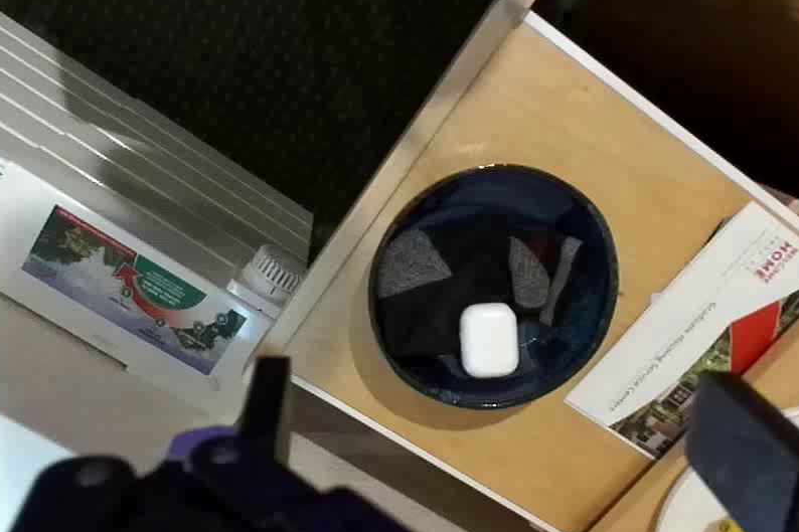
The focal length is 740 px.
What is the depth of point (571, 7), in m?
1.178
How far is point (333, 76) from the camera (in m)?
1.227
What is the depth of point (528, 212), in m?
0.589
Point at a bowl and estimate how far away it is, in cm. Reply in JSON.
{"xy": [503, 193], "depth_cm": 57.9}
